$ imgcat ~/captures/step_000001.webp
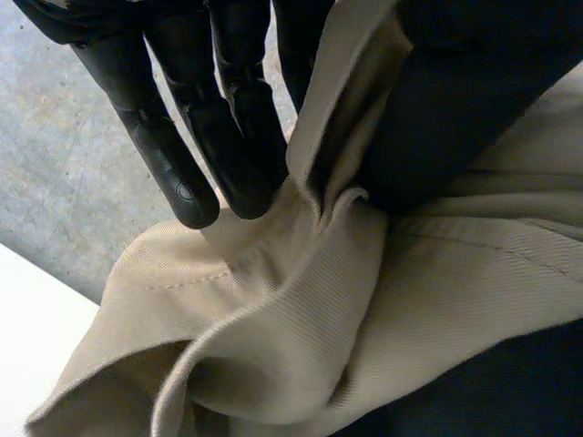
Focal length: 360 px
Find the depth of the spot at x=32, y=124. approx. 0.441 m
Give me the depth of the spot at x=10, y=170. approx. 0.444 m
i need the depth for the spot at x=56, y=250 approx. 0.465 m
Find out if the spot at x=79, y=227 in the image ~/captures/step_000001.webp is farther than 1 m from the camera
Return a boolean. false
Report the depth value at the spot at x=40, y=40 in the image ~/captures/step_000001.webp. approx. 0.431 m
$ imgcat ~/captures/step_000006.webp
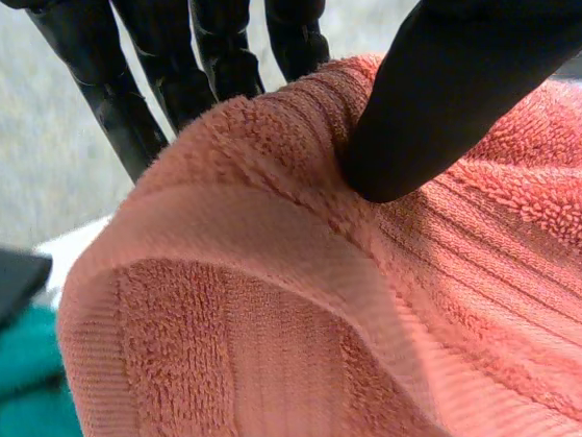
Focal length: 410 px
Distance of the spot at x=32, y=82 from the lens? approx. 0.533 m
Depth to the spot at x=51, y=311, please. approx. 0.350 m
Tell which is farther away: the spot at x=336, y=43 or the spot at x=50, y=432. the spot at x=336, y=43
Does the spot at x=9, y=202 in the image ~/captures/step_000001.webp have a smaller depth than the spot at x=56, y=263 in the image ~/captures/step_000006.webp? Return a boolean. true
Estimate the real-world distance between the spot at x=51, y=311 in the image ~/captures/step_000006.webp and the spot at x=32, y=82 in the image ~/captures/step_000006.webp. approx. 0.349 m
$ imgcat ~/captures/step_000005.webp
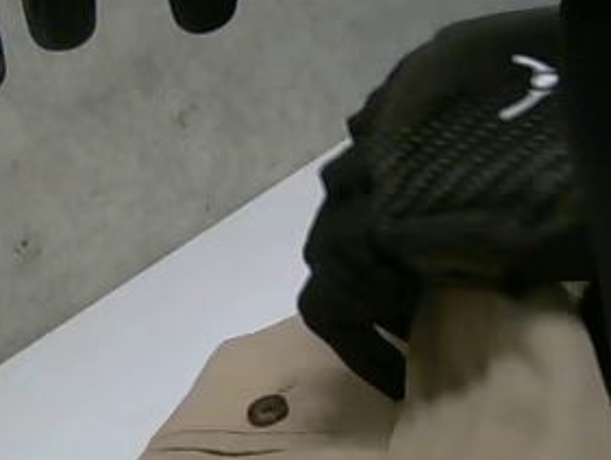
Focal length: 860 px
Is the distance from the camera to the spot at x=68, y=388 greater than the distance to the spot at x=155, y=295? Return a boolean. false
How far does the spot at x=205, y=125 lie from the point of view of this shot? approx. 0.845 m
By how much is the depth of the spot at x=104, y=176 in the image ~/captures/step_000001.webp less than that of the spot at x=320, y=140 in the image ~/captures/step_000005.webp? 0.483 m
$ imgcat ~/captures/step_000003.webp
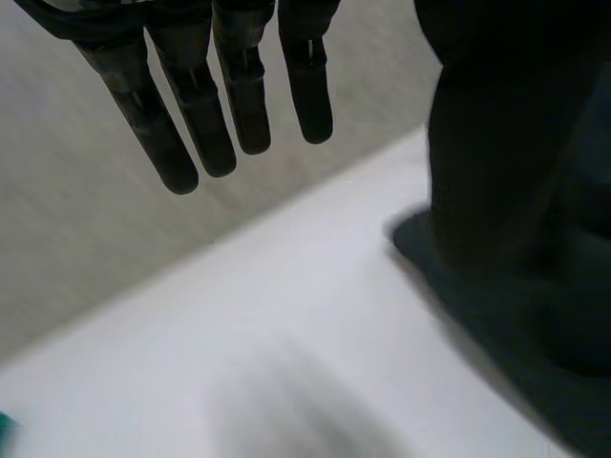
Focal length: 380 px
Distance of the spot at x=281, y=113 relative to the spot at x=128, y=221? approx. 0.378 m
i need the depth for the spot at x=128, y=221 approx. 0.695 m
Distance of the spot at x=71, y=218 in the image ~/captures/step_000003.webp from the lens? approx. 0.652 m
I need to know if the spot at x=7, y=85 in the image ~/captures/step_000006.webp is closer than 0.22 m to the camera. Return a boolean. false
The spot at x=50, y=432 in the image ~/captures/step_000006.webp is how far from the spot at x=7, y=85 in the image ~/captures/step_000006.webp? approx. 0.472 m
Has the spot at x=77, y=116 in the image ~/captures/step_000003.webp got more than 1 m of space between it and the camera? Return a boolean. false
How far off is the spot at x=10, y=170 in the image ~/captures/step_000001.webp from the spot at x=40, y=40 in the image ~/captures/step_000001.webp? approx. 0.164 m
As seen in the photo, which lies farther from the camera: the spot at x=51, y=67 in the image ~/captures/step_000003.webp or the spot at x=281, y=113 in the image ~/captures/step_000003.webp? the spot at x=281, y=113 in the image ~/captures/step_000003.webp
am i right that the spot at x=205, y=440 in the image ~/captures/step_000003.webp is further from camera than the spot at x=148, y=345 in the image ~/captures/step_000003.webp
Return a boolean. false
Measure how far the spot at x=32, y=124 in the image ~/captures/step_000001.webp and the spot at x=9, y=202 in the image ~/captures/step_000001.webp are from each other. approx. 0.103 m
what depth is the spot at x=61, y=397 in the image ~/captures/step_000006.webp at approx. 0.262 m
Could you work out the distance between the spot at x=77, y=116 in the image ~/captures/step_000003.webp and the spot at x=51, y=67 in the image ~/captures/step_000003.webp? approx. 0.081 m
